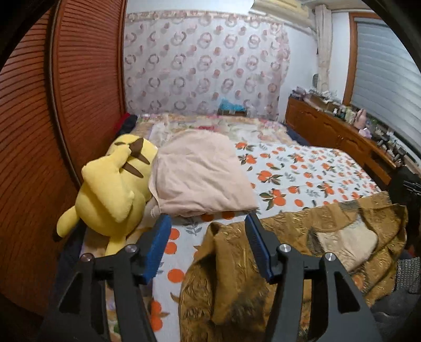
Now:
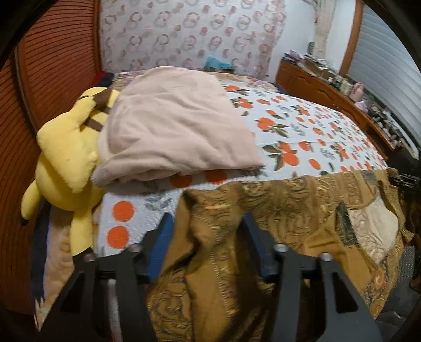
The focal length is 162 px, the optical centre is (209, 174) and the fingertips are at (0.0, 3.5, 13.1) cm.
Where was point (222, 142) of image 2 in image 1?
[231, 194]
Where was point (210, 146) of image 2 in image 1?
[224, 197]
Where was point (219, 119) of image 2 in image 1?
[229, 178]
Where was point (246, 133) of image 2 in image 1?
[247, 187]
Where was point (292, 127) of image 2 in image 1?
[285, 175]
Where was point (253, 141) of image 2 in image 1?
[252, 192]
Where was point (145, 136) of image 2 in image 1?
[184, 190]
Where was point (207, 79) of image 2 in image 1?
[222, 141]
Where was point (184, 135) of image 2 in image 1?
[208, 189]
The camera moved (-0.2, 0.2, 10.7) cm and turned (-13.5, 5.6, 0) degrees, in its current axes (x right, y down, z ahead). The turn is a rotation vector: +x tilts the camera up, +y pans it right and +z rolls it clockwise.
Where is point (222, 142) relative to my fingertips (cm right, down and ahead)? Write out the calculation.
In image 1: (231, 194)
Lens distortion: small
Without the rotation = (231, 194) rotated by (13.5, -5.6, 0) degrees = (215, 156)
Shift in y = 156 - 142 = 14 px
Pixels from centre = 156 - 174 = -18 px
Depth = (focal length * move down - pixels from centre * move ahead) / shift = (162 * 0.2 - (-18) * 10.7) / 14 = (32.4 - (-192.6)) / 14 = 225 / 14 = 16.1 cm
Right of the camera ≈ 1.4 cm
Down from the camera ≈ -3.3 cm
From the fingertips = (right, down, depth) - fingertips = (1.4, -3.3, 16.1) - (0.0, 3.5, 13.1) = (1.4, -6.8, 3.0) cm
Would the fingertips close on that exact spot? no
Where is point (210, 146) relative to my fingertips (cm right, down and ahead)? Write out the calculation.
In image 1: (224, 197)
Lens distortion: small
Without the rotation = (224, 197) rotated by (13.5, -5.6, 0) degrees = (208, 159)
Shift in y = 159 - 146 = 13 px
Pixels from centre = 159 - 174 = -15 px
Depth = (focal length * move down - pixels from centre * move ahead) / shift = (162 * 0.2 - (-15) * 10.7) / 13 = (32.4 - (-160.5)) / 13 = 192.9 / 13 = 14.8 cm
Right of the camera = (x - centre x) * depth / focal length = (210 - 209) * 14.8 / 162 = 0.1 cm
Down from the camera = (y - centre y) * depth / focal length = (146 - 174) * 14.8 / 162 = -2.6 cm
From the fingertips = (right, down, depth) - fingertips = (0.1, -2.6, 14.8) - (0.0, 3.5, 13.1) = (0.1, -6.1, 1.7) cm
Would the fingertips close on that exact spot? no
